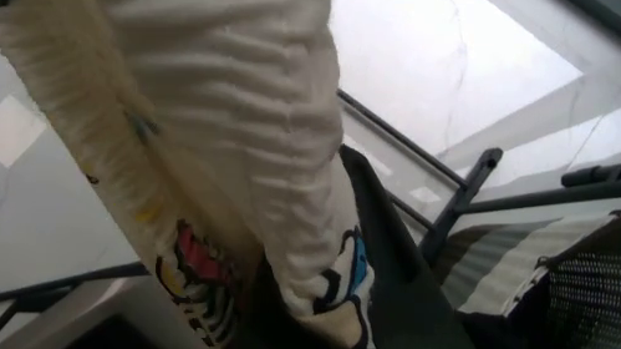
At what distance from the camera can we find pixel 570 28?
1090 millimetres

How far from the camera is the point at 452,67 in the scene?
1077mm

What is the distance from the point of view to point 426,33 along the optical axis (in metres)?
1.08

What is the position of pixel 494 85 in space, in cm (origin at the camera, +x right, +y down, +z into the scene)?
(48.3, -23.4, 107.5)

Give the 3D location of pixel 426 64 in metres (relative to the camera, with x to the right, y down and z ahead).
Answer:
(0.305, -0.291, 1.076)

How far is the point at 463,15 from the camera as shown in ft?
3.57

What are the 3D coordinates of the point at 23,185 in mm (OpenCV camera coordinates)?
(-734, 27, 993)

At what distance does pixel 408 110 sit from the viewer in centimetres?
106.6

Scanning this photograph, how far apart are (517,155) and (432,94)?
26.7cm

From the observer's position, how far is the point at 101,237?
999mm

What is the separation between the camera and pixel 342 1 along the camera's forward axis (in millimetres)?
1083

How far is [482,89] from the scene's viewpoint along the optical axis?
3.524 ft

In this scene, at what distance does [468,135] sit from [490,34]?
28.0cm

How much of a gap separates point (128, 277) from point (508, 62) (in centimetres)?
105.1

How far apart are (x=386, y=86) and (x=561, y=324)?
69.6 centimetres

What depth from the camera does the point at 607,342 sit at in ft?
2.76

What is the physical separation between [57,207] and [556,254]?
107.4 centimetres

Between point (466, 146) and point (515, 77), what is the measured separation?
0.23 metres
